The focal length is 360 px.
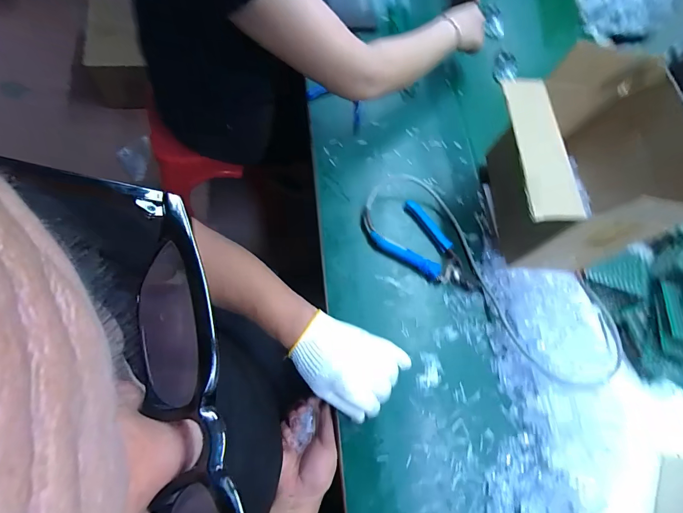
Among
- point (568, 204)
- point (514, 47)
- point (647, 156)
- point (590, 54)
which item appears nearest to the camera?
point (568, 204)

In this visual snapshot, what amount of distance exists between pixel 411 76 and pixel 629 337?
52.5 cm

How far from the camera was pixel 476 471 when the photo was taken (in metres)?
0.488

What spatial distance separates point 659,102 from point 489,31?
0.468 meters

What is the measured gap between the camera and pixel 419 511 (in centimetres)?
46.3

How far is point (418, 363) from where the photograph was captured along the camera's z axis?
53.2 centimetres

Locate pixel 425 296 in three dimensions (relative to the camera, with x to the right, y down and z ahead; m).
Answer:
(0.133, 0.063, 0.566)

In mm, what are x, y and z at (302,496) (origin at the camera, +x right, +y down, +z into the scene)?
(-49, 304, 459)

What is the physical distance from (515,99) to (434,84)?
0.920 ft

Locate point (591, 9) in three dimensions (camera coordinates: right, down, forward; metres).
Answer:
(0.607, -0.596, 0.873)

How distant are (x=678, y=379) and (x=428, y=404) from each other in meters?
0.360

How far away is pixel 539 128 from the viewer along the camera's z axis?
471 millimetres

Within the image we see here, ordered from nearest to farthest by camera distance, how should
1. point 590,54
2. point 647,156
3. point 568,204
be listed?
point 568,204, point 590,54, point 647,156

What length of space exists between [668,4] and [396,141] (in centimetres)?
76.8

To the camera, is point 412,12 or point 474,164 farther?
point 412,12

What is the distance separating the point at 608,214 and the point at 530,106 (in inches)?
6.67

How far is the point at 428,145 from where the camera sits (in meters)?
0.672

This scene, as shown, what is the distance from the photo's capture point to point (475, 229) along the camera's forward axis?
24.62 inches

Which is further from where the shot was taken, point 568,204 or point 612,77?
point 612,77

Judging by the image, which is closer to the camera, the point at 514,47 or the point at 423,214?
the point at 423,214

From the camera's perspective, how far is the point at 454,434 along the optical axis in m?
0.505

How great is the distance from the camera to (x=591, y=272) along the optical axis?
576 mm

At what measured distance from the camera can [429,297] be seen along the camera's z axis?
22.29 inches
